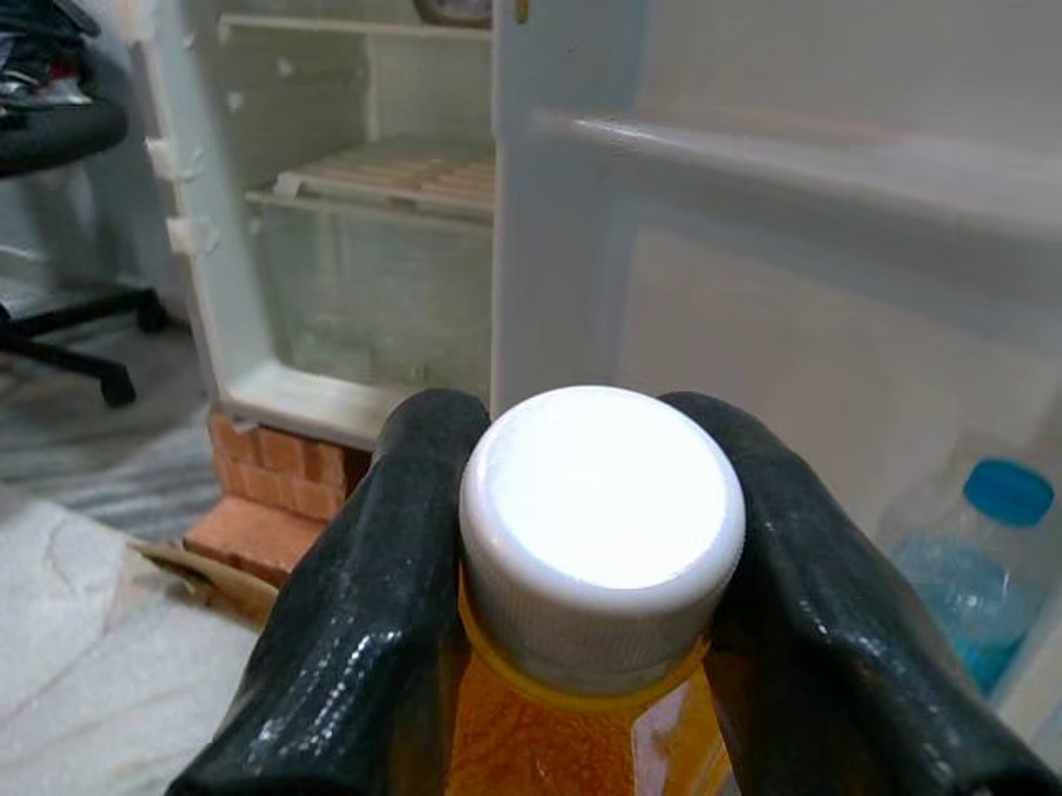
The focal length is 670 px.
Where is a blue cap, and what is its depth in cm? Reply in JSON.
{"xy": [1004, 490], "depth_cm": 28.2}
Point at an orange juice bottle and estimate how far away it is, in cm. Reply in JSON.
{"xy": [603, 509], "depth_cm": 6.4}
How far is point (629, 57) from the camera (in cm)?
38.7
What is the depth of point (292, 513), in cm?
87.8
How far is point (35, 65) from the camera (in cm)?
102.4
